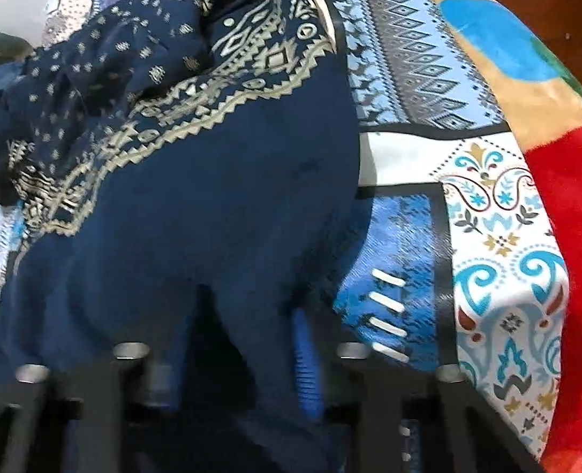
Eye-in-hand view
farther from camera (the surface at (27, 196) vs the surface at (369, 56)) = the surface at (27, 196)
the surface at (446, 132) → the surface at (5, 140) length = 19.5 in
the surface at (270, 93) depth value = 5.8 in
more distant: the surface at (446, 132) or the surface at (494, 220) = the surface at (446, 132)
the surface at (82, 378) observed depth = 2.4 in
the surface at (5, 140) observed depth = 12.2 in
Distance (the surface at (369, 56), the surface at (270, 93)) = 2.8 in
